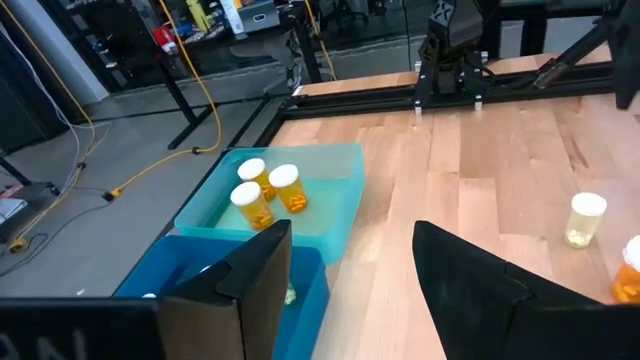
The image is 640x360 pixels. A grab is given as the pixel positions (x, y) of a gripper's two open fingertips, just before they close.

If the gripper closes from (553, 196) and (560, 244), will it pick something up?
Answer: No

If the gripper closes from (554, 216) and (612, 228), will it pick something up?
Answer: Yes

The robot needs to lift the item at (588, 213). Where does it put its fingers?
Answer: [[555, 214], [612, 229]]

